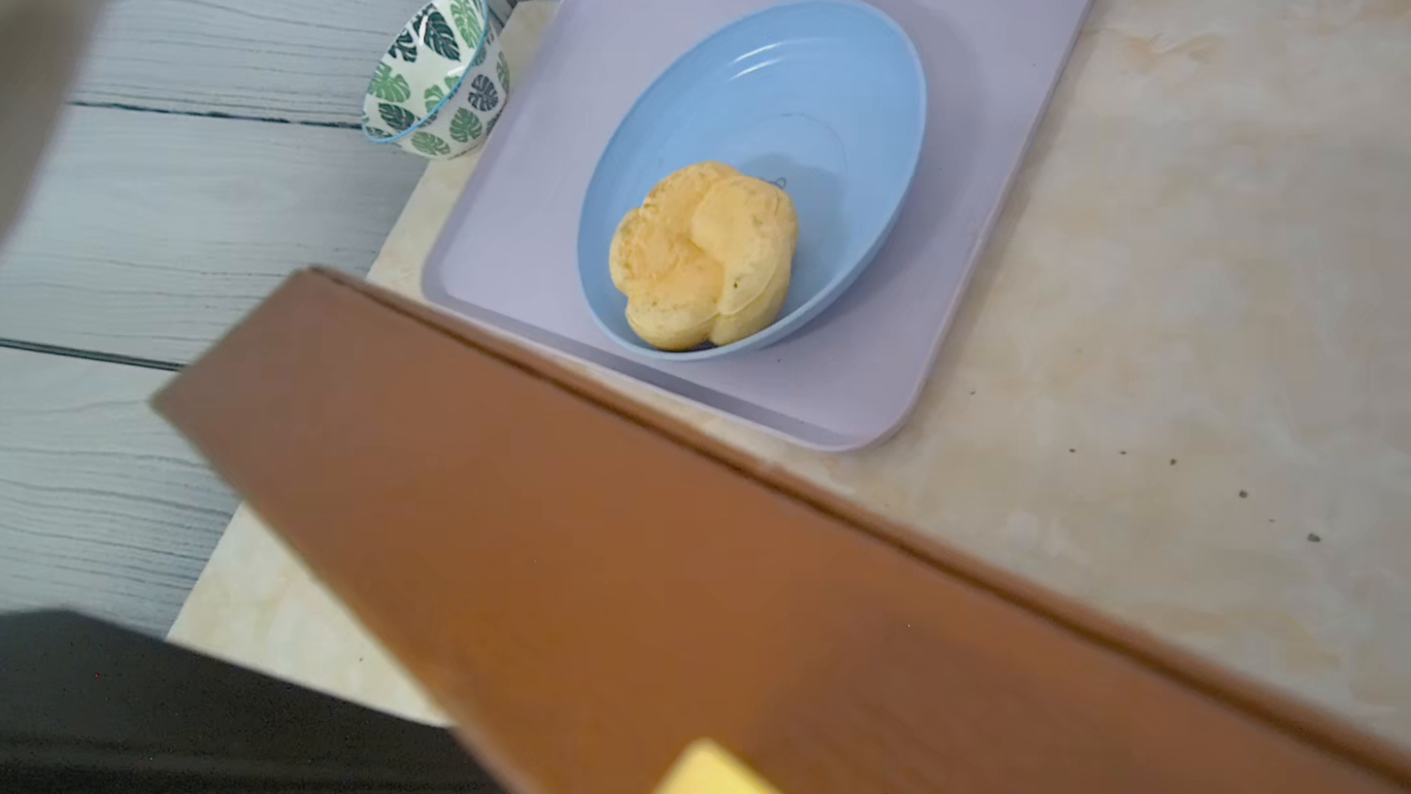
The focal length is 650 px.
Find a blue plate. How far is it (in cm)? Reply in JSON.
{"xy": [792, 97], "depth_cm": 34.8}
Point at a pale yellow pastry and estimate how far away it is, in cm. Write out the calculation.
Location: (702, 251)
Endpoints: (703, 163), (703, 341)
Apparent size = 341 - 163 = 178 px
True size ≈ 8.3 cm
Distance from the camera = focal length · true size / apparent size = 650 · 8.3 / 178 = 30.3 cm
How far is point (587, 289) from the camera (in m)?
0.35
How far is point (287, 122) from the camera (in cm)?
47.9
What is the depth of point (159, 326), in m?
0.46
